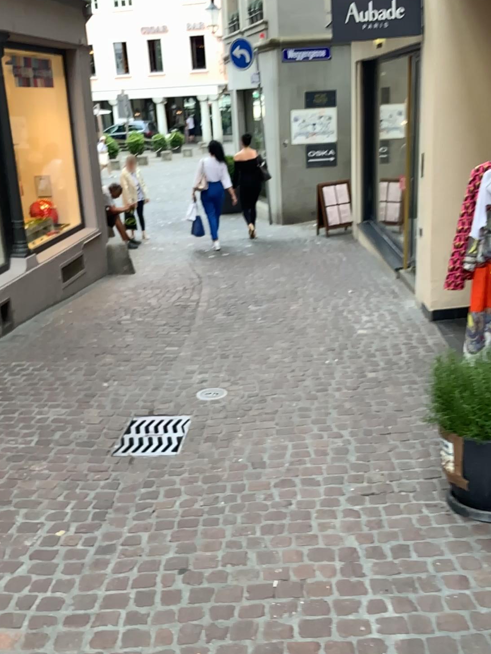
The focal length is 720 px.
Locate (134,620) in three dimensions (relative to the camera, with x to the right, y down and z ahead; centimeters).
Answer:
(-39, 102, 249)

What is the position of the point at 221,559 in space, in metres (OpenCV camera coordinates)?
(-0.09, 0.92, 2.82)

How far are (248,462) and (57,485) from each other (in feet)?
3.14

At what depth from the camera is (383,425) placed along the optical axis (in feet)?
13.2

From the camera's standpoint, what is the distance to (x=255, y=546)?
290 centimetres

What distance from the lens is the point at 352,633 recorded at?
2.34 metres

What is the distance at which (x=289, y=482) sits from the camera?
343 centimetres

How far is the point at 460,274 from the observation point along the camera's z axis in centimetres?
390

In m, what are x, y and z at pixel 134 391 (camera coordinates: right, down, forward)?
(-0.75, 0.44, 4.84)

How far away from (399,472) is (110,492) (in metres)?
1.39

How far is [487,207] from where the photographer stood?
3621 millimetres

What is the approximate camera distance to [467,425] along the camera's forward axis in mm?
2868

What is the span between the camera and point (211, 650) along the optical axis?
231cm

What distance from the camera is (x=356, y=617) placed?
7.94ft
